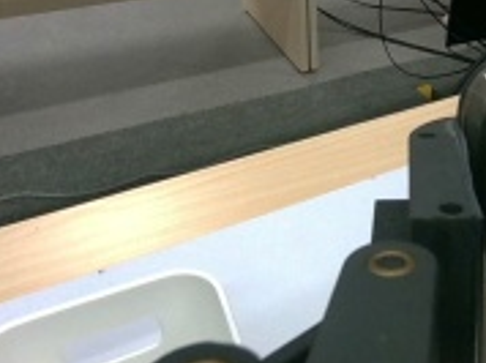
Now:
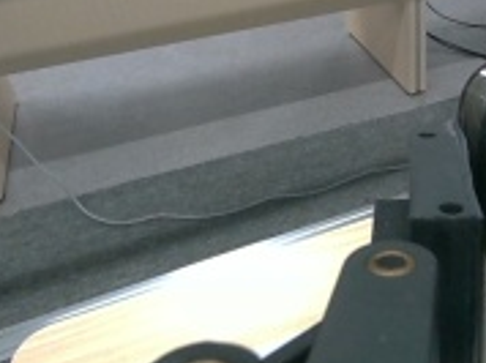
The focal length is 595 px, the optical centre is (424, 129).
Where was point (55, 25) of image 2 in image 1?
out of view
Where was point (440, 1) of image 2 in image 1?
out of view
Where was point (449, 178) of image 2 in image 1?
on the gripper
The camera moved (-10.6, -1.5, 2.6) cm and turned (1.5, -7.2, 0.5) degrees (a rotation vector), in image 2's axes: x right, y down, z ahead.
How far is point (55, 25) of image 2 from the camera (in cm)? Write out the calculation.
Match in image 1: out of view, so can't triangulate
Estimated depth ≈ 137.9 cm
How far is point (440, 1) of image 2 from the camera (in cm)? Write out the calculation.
Match in image 1: out of view, so can't triangulate
Estimated depth ≈ 253.1 cm
